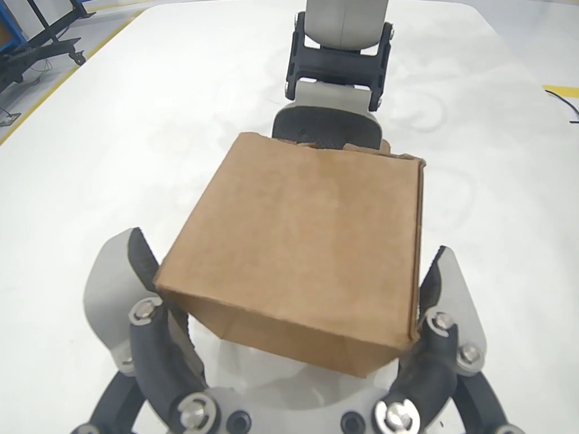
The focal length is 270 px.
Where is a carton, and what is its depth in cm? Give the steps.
Pixel: (299, 244)
Edges: (178, 235), (417, 272)
Span in pixels = √((417 - 178)² + (272 - 235)²) = 242 px
Actual span ≈ 8.1 cm
Distance = focal length × actual span / span in pixels = 270 × 8.1 / 242 = 9.0 cm
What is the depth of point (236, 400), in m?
0.062
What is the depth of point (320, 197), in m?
0.100
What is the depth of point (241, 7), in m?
0.444
